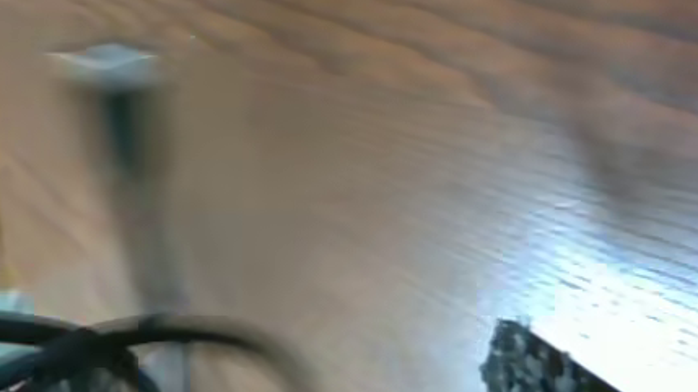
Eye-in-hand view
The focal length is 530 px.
How far is point 178,39 from where the picture was taken, in inches?
Answer: 12.6
Work out how far point 547,363 is from the camera's viewpoint. [inches]
Answer: 3.3
Which is more close to camera, point 196,95 or point 329,21?
Answer: point 329,21
